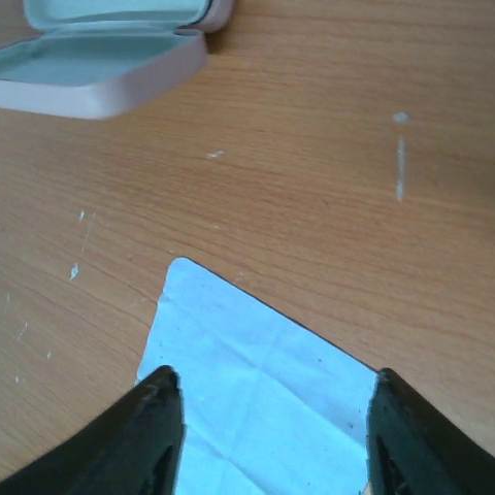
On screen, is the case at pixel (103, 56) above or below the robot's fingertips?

Above

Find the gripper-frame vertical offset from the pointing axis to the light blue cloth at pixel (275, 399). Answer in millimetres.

Down: 76 millimetres

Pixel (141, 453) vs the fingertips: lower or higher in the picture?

Lower

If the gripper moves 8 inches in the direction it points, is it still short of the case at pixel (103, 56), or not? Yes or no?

No

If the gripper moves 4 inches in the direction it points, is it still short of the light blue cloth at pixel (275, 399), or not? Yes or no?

No

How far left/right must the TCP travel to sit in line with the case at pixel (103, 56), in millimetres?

Left: 91 millimetres

